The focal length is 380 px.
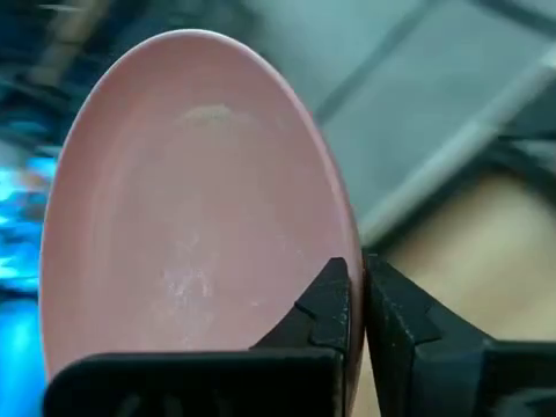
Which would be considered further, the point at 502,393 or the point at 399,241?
the point at 399,241

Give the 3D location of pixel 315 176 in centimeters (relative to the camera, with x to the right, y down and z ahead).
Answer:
(1.2, -1.0, 11.2)

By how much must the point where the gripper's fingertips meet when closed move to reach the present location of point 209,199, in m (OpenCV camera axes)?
(-0.050, -0.022, 0.045)

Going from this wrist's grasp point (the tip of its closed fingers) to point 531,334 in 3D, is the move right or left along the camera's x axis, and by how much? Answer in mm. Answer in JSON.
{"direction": "right", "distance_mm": 143}

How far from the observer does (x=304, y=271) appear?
122mm

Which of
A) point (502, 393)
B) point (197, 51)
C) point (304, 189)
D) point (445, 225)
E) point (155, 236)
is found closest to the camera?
point (502, 393)

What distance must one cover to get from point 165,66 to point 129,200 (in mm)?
64

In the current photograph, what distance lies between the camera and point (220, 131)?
14.5 centimetres

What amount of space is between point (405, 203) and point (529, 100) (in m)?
0.125

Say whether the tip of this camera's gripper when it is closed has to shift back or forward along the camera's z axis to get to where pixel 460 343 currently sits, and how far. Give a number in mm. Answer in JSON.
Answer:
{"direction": "back", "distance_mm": 50}

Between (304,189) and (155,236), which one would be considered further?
(155,236)

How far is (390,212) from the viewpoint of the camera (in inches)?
12.73

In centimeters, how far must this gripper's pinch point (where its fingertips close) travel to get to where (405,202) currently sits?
22.9

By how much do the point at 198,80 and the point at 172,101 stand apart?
0.019 meters

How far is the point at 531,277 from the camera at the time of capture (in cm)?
24.0

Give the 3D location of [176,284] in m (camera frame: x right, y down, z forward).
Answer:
(-0.042, 0.032, 0.162)

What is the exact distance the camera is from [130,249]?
0.587 ft

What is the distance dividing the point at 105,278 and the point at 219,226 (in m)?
0.072

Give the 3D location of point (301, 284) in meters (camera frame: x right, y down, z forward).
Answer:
(0.008, 0.025, 0.122)

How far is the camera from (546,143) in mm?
256

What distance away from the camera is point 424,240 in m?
0.305

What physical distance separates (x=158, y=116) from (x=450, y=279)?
0.236 metres

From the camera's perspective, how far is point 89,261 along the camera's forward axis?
7.47 inches

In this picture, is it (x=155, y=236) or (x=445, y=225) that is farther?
(x=445, y=225)

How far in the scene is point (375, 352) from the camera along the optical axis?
0.082m

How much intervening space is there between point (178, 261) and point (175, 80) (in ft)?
0.240

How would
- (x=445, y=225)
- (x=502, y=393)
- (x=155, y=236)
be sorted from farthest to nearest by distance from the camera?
(x=445, y=225), (x=155, y=236), (x=502, y=393)
